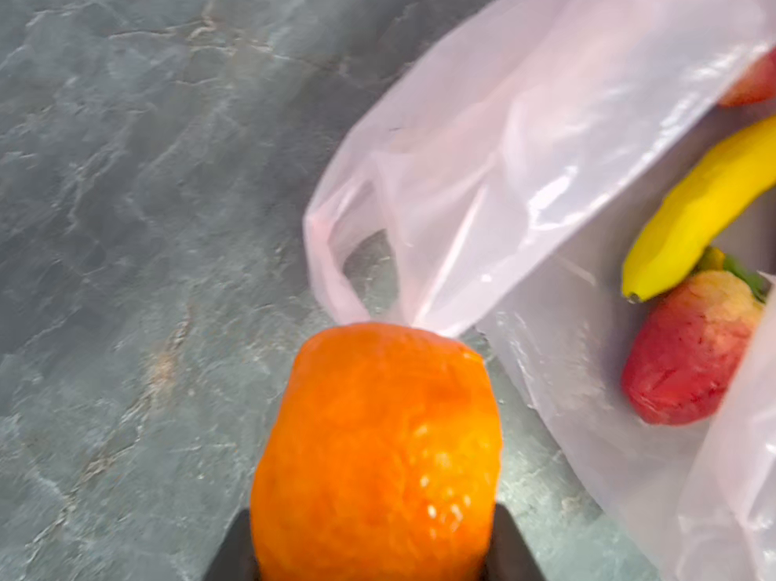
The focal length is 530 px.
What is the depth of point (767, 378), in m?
0.170
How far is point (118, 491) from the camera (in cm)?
22.7
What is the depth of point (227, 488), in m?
0.233
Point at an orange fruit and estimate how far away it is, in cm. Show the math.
Position in the image: (375, 484)
Edge pixels: (251, 493), (491, 526)
Apparent span = sqrt((491 - 251)^2 + (526 - 493)^2) = 242 px
Real span ≈ 3.6 cm
Distance from the camera = focal length * real span / apparent span = 530 * 3.6 / 242 = 7.9 cm
